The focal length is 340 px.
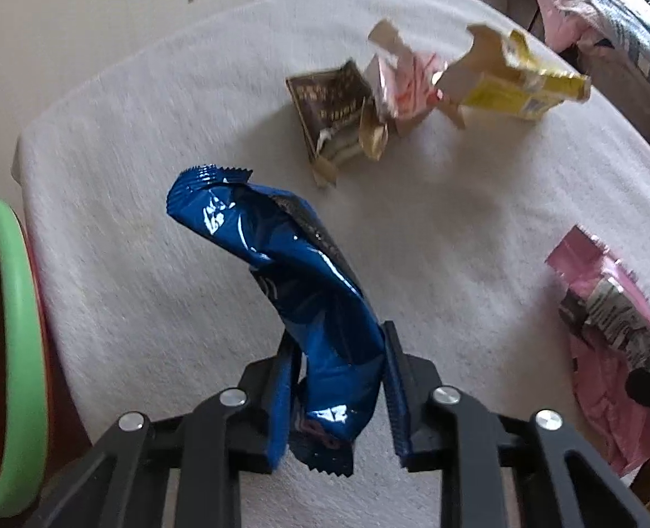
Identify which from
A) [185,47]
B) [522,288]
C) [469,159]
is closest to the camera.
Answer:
[522,288]

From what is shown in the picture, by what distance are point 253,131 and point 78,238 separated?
0.445ft

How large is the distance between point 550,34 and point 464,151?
0.47 metres

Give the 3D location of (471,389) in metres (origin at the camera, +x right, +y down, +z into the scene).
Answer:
(0.075, 0.066, 0.157)

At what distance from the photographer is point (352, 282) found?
0.10m

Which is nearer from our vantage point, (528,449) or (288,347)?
(528,449)

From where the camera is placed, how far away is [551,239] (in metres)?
0.19

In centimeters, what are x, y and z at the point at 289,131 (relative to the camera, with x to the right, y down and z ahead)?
(-2.3, -8.6, 21.1)

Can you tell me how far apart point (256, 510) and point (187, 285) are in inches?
4.76

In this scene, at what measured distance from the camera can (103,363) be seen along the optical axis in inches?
6.00

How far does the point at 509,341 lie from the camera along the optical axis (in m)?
0.17

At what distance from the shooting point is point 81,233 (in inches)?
7.03

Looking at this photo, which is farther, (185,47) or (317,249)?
(185,47)

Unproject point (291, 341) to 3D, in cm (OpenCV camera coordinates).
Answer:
(-1.1, 2.4, 10.6)

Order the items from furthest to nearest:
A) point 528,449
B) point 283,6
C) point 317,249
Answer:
1. point 283,6
2. point 317,249
3. point 528,449

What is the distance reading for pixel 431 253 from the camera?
184 millimetres

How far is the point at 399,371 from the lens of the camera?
0.297 feet

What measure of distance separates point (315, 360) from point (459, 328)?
10.1 centimetres

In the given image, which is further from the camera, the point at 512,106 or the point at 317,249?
the point at 512,106

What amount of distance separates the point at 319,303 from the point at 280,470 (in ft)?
0.32

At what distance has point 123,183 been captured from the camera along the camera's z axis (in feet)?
0.63

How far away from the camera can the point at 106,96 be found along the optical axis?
0.22 meters

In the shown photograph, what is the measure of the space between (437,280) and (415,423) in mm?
116
